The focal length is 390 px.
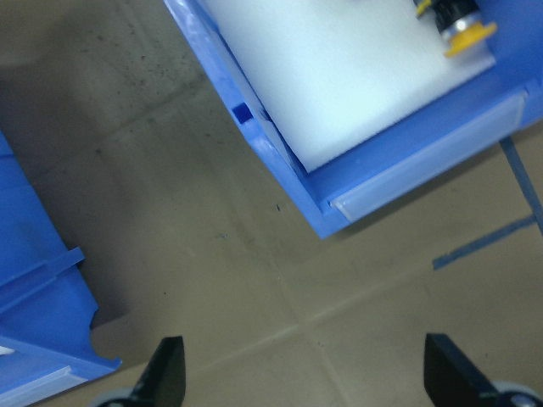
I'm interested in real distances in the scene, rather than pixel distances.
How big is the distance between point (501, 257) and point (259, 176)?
23.3 cm

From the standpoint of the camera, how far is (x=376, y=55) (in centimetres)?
32.4

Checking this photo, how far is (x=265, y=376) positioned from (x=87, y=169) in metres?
0.27

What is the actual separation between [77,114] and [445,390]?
0.36 metres

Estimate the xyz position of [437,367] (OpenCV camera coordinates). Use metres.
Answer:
(0.056, 0.056, 0.134)

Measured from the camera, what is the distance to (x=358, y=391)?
0.39 metres

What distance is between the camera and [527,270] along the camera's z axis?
35.7cm

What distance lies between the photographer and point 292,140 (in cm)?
34.1

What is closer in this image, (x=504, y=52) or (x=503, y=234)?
(x=504, y=52)

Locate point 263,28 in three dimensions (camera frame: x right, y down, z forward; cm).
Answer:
(-1.0, -14.5, 32.7)

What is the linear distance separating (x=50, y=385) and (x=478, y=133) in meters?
0.39

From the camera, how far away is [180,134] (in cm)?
35.8

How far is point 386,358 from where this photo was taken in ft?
1.25

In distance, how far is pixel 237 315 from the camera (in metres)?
0.38

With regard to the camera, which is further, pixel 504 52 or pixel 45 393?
pixel 45 393

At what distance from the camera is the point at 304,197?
0.825ft

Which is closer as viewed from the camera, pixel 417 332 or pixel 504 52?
pixel 504 52

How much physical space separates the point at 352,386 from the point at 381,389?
0.03 meters

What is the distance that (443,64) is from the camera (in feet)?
1.05

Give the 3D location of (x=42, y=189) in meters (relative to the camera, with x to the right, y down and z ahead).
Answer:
(-0.222, -0.013, 0.375)

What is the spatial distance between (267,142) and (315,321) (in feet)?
0.74
